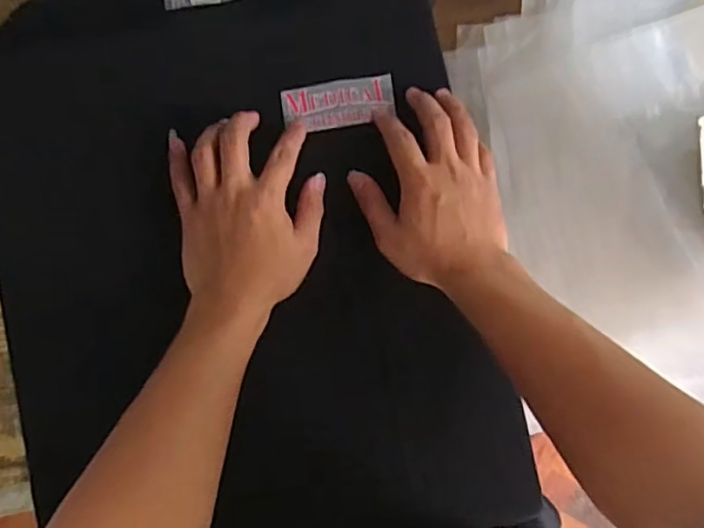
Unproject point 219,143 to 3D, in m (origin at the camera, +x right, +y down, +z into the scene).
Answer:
(-0.100, -0.090, 0.452)

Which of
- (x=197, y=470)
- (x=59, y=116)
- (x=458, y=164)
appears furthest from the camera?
(x=59, y=116)

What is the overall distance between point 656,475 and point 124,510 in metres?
0.294

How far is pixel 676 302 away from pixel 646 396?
271mm

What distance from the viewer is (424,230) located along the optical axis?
447 mm

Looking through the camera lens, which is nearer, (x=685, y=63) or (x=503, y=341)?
(x=503, y=341)

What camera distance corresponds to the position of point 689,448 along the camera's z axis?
32.2cm

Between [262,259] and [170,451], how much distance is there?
149 millimetres

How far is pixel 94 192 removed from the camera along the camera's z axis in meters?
0.542

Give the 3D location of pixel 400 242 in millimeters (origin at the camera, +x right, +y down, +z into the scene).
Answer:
(37, -16, 456)

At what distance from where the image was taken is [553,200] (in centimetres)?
59.7

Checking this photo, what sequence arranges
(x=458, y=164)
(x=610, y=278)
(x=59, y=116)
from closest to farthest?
(x=458, y=164), (x=59, y=116), (x=610, y=278)

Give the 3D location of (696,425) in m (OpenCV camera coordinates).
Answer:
(0.187, 0.088, 0.325)

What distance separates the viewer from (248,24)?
57.9cm

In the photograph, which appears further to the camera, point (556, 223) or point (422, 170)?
point (556, 223)

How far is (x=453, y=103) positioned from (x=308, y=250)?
0.551ft

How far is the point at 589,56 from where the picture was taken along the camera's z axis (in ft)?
1.911

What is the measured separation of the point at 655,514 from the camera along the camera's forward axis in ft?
1.082

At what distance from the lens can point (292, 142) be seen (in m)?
0.471

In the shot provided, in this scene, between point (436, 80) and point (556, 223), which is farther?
point (556, 223)

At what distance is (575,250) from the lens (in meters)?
0.597

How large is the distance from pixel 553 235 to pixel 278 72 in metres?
0.317

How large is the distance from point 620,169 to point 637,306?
135mm
